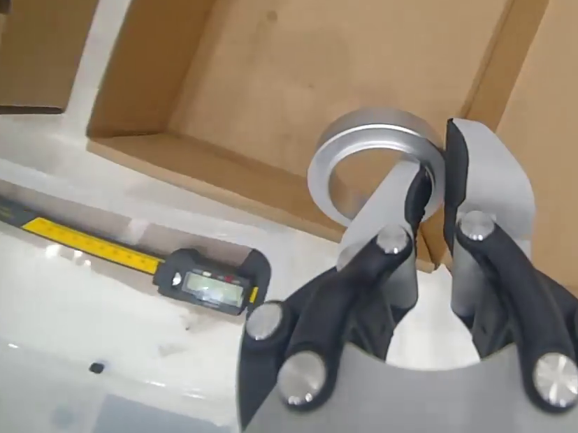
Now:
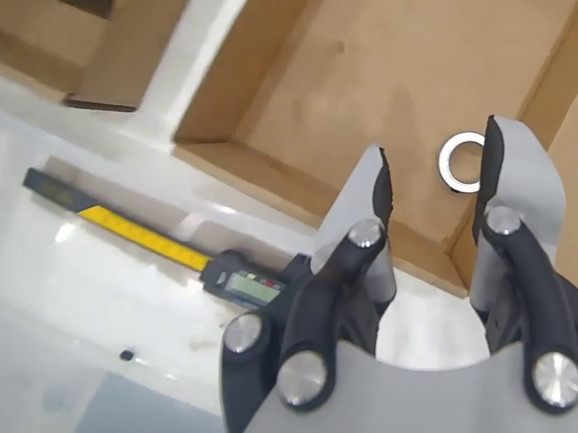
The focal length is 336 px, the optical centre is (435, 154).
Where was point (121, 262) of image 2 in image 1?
[74, 273]
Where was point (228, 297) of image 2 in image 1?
[186, 298]
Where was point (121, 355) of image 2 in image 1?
[91, 368]
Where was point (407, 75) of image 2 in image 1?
[351, 41]
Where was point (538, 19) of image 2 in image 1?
out of view
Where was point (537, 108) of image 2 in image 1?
[496, 62]
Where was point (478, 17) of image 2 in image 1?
out of view
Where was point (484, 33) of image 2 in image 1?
out of view
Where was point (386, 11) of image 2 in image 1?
out of view
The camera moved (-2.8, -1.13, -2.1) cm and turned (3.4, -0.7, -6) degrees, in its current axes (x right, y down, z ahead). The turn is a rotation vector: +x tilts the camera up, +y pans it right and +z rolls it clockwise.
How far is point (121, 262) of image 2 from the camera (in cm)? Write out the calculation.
Same point in image 1: (74, 273)
Lens distortion: too large to triangulate
Estimated depth ≈ 24.7 cm
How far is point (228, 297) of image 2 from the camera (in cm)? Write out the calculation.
Same point in image 1: (186, 298)
Lens distortion: too large to triangulate
Estimated depth ≈ 24.5 cm
